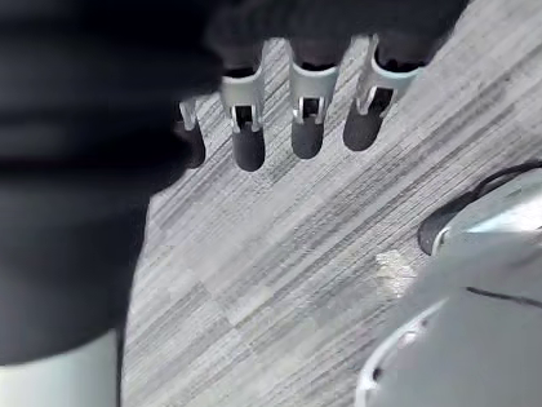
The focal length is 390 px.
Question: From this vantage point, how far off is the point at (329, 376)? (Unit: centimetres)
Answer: 63.7

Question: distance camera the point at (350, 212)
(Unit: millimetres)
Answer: 603

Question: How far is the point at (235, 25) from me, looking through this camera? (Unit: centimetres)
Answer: 6.9

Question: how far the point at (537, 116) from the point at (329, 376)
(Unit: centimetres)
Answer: 48.8

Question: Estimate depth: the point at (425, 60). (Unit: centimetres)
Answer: 12.8

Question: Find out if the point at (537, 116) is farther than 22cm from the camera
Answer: yes

